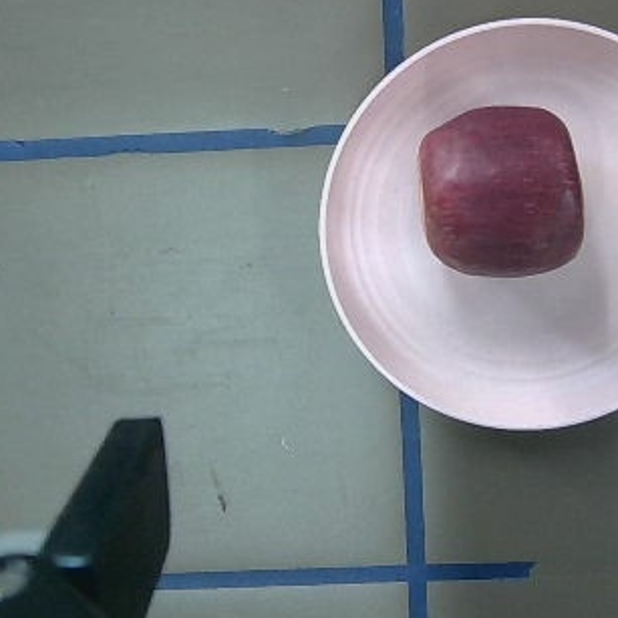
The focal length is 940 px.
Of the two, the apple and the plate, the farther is the plate.
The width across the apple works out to 0.066m.
